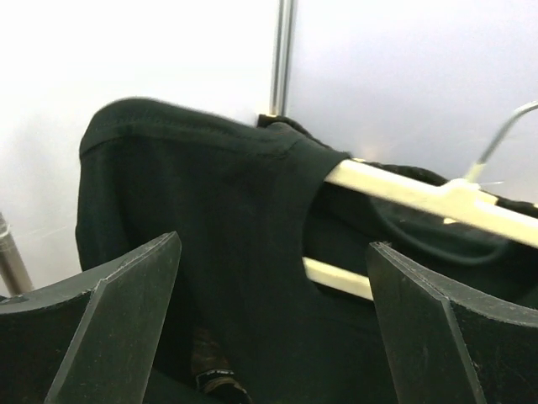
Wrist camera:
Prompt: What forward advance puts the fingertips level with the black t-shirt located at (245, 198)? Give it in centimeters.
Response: about 1.8 centimeters

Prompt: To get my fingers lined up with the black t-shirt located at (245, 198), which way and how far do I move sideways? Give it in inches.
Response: 0.5 inches left

